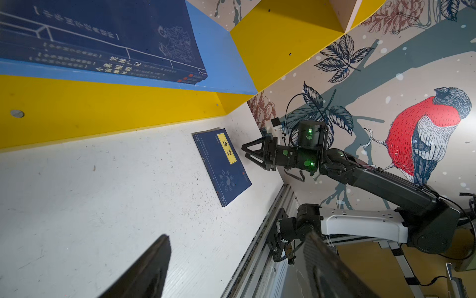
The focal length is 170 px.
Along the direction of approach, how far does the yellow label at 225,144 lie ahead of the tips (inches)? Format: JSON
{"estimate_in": 15.4}
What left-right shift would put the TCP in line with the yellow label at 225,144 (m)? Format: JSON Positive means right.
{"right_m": -0.029}
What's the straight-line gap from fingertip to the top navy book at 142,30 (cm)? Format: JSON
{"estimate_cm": 20.3}
